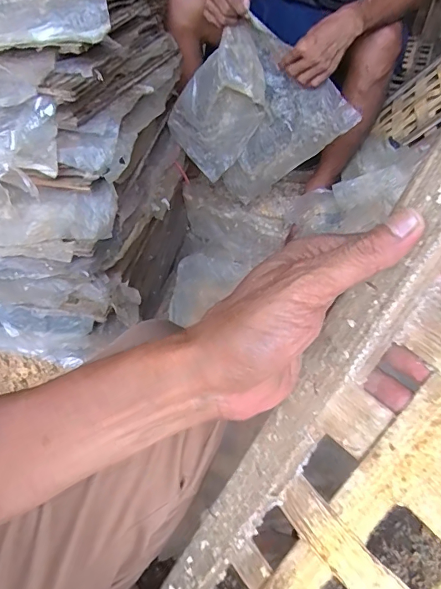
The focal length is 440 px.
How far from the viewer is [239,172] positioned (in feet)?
3.36

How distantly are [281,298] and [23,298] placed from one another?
0.61 m

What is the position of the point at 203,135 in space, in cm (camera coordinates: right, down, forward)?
(-3.8, -34.7, 95.1)

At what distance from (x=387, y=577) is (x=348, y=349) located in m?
0.13

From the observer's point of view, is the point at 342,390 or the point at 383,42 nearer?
the point at 342,390

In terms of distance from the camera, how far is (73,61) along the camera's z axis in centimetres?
51.6

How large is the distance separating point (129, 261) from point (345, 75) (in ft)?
1.90

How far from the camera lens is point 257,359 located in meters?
0.21

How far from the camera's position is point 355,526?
0.820 feet

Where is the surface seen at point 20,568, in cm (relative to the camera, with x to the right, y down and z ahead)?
(-14.0, 19.2, 30.6)

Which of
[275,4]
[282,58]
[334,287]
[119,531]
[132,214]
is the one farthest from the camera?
[275,4]

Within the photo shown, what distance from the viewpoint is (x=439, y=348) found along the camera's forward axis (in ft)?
0.72

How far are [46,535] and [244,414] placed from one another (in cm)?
18.1

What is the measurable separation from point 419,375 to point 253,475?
131mm

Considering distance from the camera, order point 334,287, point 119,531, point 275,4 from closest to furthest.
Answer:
point 334,287
point 119,531
point 275,4

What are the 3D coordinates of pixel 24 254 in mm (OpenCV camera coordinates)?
(-282, -58, 628)

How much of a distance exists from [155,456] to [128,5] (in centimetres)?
74.1

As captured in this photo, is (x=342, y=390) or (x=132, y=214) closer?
(x=342, y=390)

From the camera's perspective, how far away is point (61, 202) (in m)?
0.63

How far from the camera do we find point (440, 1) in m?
1.76

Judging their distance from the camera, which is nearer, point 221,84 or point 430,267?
point 430,267

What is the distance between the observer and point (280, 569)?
282 millimetres

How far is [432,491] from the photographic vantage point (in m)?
0.23
